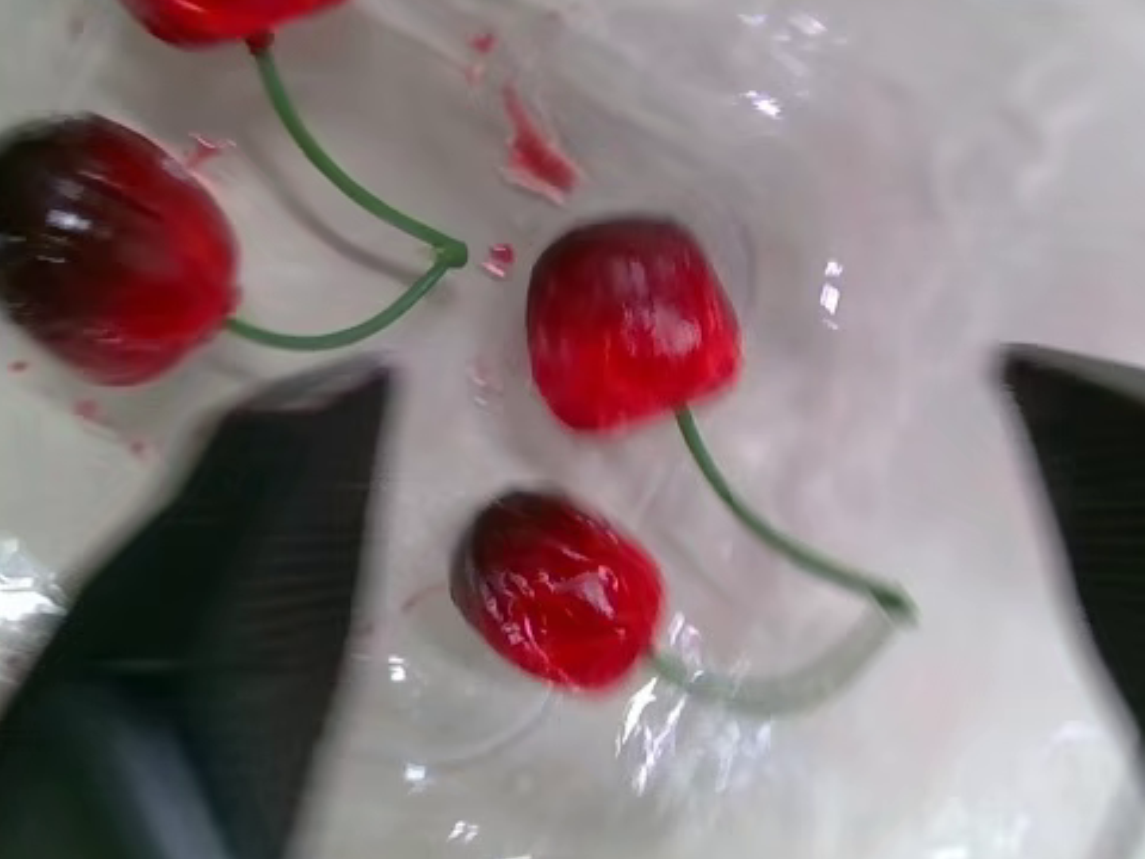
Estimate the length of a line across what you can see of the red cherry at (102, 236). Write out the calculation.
True size ≈ 2.5 cm
Edges: (17, 322), (177, 162)
Size in the image = sqrt((177 - 17)^2 + (322 - 162)^2) = 226 px
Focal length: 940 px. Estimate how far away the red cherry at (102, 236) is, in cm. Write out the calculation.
Depth = focal length * true size / size in the image = 940 * 2.5 / 226 = 10.4 cm
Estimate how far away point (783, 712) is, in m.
0.15
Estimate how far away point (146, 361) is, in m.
0.11
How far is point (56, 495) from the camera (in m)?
0.12
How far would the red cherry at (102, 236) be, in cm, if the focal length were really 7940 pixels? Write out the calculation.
Depth = focal length * true size / size in the image = 7940 * 2.5 / 226 = 87.8 cm
